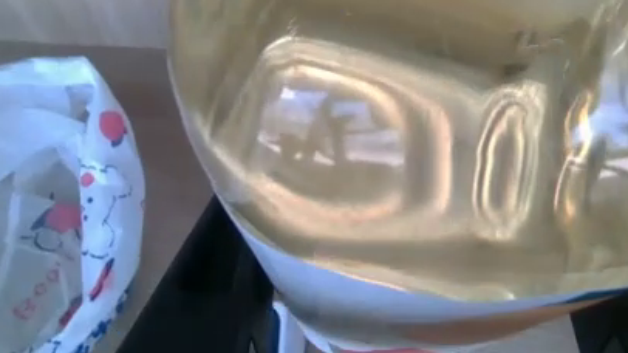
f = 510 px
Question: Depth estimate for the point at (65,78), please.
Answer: 43.5cm

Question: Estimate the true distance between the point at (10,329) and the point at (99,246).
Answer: 11.1cm

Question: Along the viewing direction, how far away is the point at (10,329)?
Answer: 42.3cm

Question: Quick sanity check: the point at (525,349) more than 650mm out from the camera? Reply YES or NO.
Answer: NO

